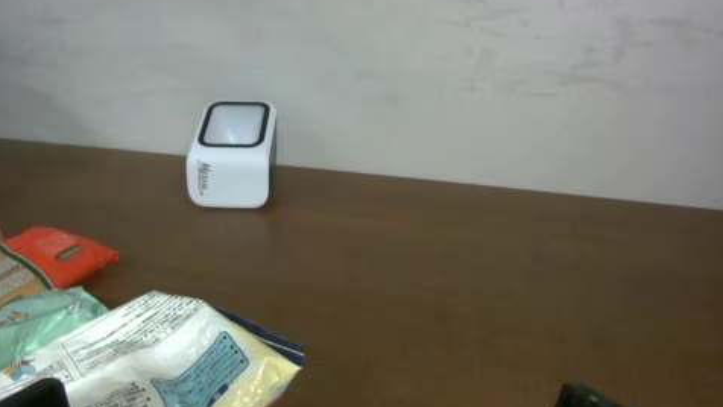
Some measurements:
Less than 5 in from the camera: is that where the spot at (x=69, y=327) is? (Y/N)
N
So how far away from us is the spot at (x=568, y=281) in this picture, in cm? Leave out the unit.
45.1
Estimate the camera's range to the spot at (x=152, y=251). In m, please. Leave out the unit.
0.453
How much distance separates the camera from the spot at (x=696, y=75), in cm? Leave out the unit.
54.5
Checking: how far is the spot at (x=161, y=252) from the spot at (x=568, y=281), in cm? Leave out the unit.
37.2
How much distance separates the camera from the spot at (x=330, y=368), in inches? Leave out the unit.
13.2
